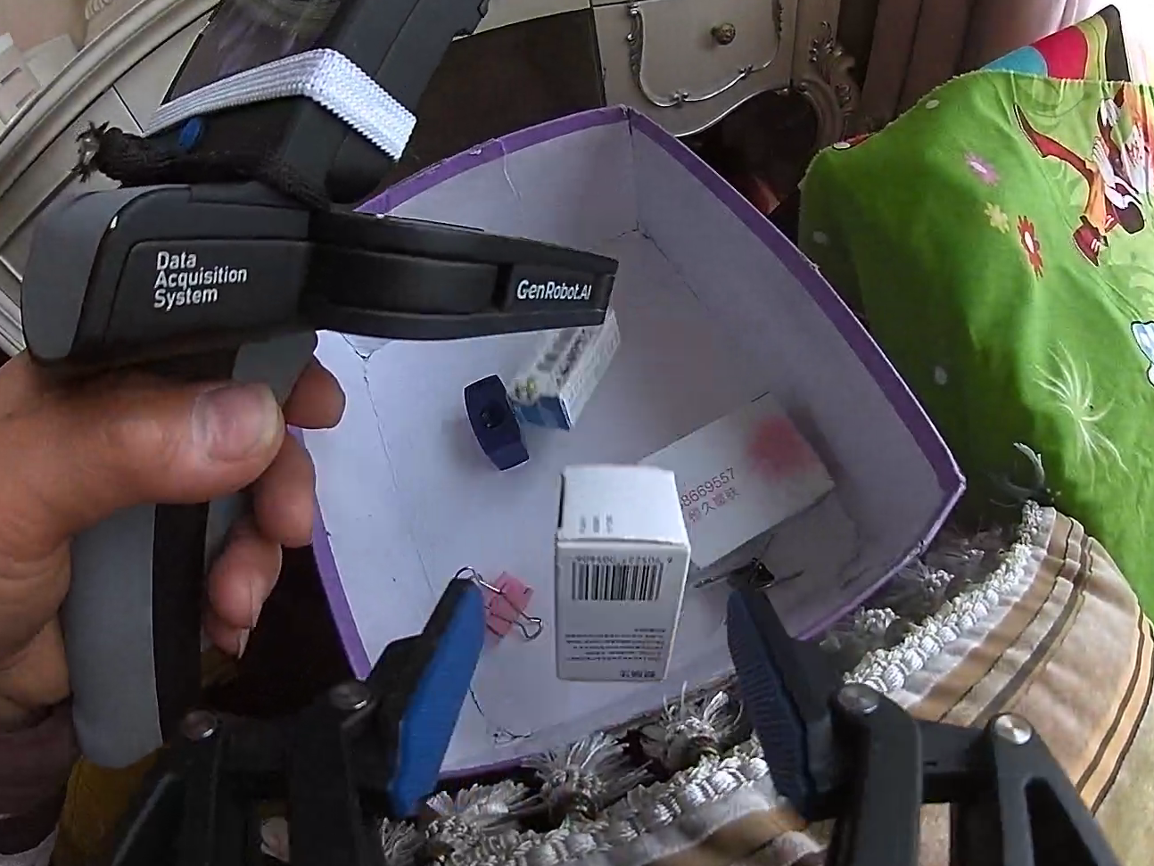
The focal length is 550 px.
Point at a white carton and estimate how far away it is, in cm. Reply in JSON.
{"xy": [744, 474], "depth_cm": 27.7}
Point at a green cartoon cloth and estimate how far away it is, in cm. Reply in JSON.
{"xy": [1051, 251], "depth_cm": 22.8}
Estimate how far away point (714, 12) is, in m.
0.451
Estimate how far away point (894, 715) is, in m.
0.068
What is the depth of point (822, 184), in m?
0.286
